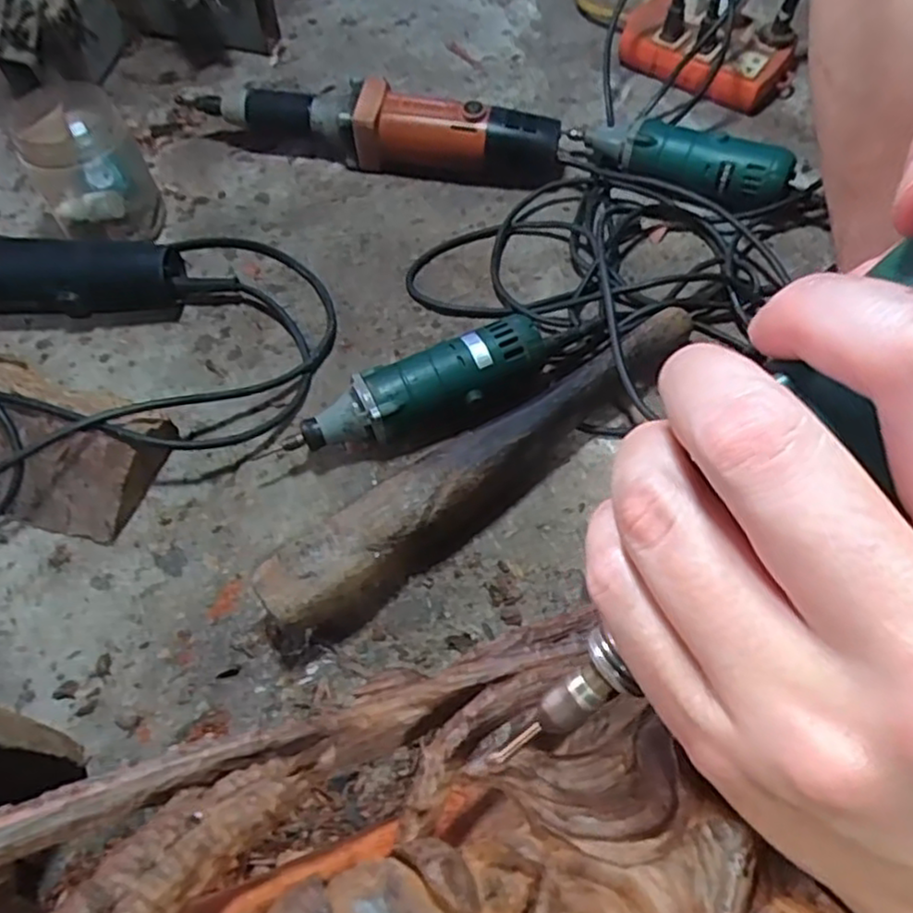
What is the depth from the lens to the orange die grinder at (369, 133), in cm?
70.8
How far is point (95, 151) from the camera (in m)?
0.61
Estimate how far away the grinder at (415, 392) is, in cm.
54.7
